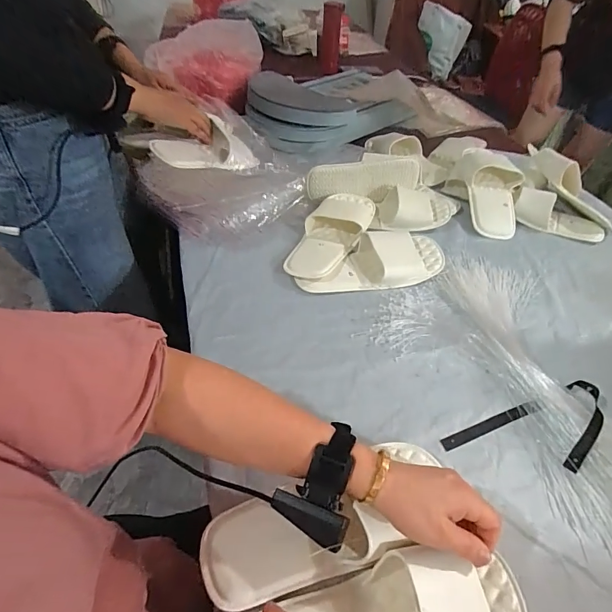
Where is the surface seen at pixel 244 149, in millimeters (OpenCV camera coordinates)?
(-119, -309, 757)

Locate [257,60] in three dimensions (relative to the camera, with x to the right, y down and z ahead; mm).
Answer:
(-127, -659, 1026)

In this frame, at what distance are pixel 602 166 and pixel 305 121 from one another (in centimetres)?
122.4

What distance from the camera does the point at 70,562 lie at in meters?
0.257

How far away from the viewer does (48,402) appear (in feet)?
0.909

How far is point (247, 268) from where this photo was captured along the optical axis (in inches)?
27.05

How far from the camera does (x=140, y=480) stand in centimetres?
105.9

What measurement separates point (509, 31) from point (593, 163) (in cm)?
124.7

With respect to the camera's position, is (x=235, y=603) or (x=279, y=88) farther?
(x=279, y=88)

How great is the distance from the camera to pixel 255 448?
0.357 m

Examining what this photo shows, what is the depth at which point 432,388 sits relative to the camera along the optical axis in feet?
1.717

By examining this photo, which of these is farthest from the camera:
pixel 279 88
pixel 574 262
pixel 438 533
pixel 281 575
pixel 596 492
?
pixel 279 88

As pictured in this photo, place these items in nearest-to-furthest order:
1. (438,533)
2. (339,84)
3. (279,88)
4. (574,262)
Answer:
1. (438,533)
2. (574,262)
3. (279,88)
4. (339,84)

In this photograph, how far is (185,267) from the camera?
2.329 ft

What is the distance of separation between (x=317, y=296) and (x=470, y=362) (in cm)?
25.4

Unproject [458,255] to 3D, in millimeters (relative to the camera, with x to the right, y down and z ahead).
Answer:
(290, -97, 718)

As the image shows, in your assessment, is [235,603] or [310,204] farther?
[310,204]

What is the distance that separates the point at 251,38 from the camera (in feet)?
3.302

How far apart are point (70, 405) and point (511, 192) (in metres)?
0.880

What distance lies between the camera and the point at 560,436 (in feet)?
1.547

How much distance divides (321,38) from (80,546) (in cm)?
180.8

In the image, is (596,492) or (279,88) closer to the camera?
(596,492)

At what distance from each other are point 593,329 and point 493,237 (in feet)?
0.852
